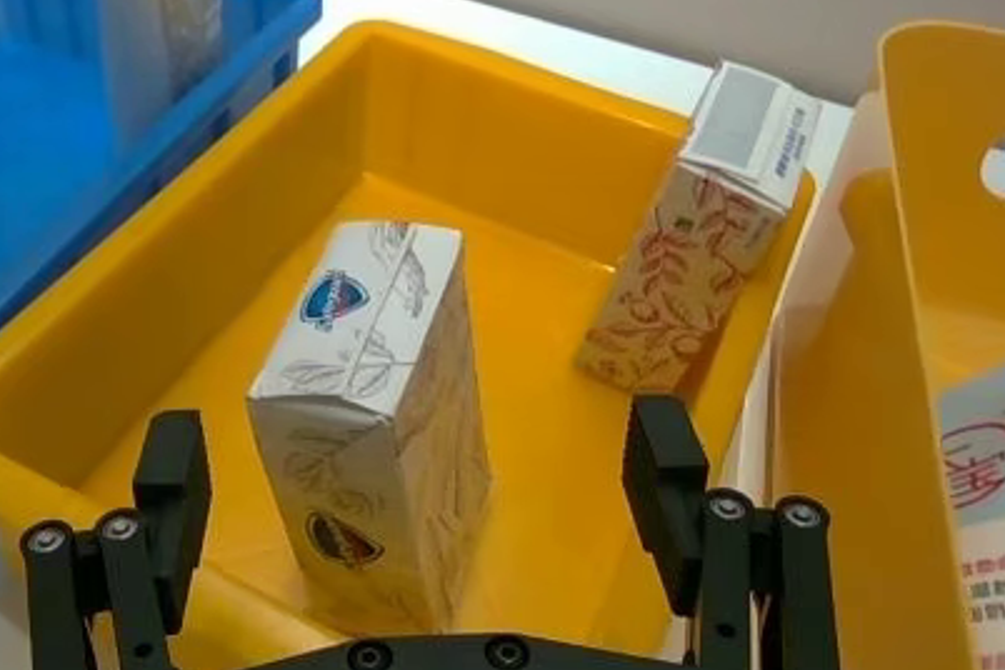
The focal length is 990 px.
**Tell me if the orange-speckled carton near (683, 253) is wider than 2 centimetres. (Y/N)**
Y

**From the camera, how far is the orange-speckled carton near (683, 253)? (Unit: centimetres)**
~29.6 centimetres

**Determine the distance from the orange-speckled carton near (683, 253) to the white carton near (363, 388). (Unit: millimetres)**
~135 millimetres

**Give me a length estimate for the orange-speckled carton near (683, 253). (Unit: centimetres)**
~11.1 centimetres

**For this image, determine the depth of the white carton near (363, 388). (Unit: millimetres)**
~205 millimetres

